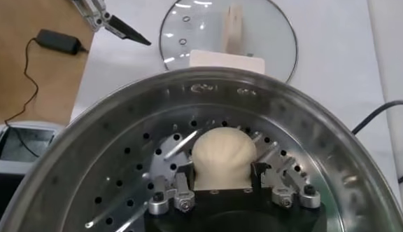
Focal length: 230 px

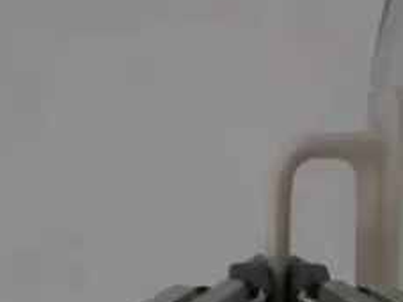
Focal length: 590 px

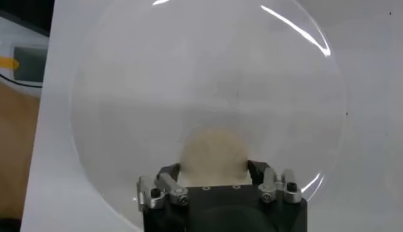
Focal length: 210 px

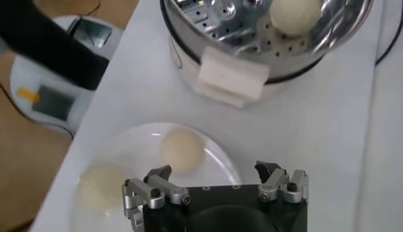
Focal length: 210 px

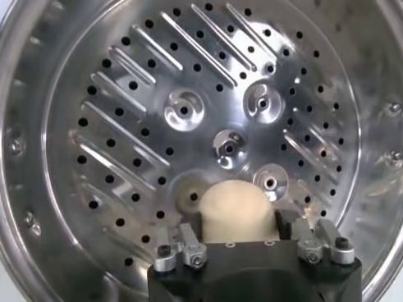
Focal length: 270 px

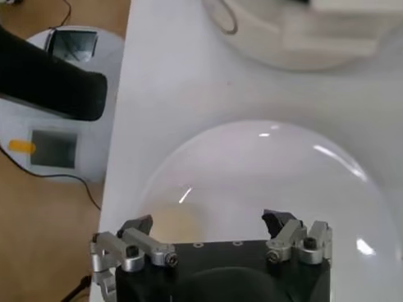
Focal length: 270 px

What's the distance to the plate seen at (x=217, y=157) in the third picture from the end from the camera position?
41.5 cm.
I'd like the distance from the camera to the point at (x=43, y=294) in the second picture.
53.5 cm.
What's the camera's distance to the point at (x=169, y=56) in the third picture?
25.5 cm.
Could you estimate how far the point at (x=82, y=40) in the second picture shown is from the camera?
51.4 cm.
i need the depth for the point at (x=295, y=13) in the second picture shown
49.3 cm.
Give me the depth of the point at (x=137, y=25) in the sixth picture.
39.6 cm.
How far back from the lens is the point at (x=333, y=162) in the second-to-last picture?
26.2 cm.
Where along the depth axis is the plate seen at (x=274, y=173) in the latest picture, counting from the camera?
34.8 cm.
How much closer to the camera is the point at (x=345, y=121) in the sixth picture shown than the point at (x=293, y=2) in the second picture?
12.9 cm.
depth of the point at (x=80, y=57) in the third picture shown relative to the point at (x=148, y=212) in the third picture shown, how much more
11.4 cm.
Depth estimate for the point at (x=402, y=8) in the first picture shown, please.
42.8 cm.
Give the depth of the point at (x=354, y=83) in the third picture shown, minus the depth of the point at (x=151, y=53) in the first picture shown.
-18.1 cm.
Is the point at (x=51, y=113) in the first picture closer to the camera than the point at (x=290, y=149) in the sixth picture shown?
No.
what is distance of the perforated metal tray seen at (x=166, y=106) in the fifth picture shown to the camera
22.5 cm.
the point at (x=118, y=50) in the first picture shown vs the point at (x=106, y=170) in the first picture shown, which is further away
The point at (x=118, y=50) in the first picture shown.
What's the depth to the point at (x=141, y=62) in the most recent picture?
38.6 cm.
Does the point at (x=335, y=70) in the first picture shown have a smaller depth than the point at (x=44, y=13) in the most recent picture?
Yes.
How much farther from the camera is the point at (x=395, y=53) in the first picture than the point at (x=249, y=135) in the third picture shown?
17.2 cm.
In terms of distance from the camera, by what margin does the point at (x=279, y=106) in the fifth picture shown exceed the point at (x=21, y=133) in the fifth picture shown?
8.2 cm.
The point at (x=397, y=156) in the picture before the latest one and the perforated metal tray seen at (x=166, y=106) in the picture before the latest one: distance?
20.2 cm.
